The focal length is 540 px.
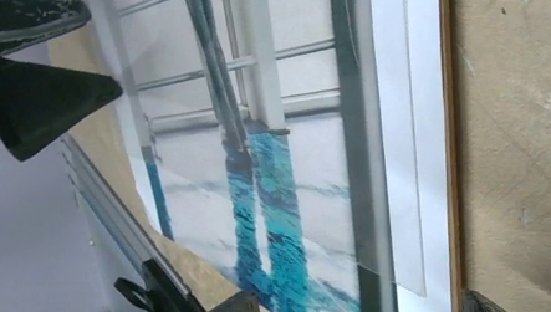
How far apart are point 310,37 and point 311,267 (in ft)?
0.34

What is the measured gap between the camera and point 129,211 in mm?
487

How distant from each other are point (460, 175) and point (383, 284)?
2.40 inches

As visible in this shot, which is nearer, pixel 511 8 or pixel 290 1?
pixel 511 8

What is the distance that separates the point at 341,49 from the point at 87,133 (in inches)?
15.50

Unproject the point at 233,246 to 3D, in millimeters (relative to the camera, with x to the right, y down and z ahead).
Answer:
(-23, 52, 309)

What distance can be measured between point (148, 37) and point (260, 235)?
0.418 feet

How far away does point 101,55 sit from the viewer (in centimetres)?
40.2

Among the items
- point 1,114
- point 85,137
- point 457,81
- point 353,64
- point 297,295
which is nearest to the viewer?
point 457,81

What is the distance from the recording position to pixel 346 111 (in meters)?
0.19

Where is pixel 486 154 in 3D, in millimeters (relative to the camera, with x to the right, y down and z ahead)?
(59, -1, 145)

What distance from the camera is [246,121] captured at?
0.25 m

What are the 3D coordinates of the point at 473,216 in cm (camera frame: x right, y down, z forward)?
(6.0, 1.8, 15.5)

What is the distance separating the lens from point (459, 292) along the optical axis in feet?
0.54

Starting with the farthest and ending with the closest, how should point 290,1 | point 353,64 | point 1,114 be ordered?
point 1,114
point 290,1
point 353,64

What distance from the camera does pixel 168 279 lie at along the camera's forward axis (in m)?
0.46

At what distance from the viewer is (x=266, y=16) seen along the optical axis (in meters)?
0.21

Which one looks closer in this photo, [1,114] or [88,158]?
[1,114]

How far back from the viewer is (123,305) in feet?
2.21

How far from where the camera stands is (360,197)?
0.634 feet

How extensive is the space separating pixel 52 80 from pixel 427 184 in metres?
0.29

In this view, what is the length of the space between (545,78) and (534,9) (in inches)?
0.64

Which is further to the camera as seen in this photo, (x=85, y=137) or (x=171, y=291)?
(x=85, y=137)
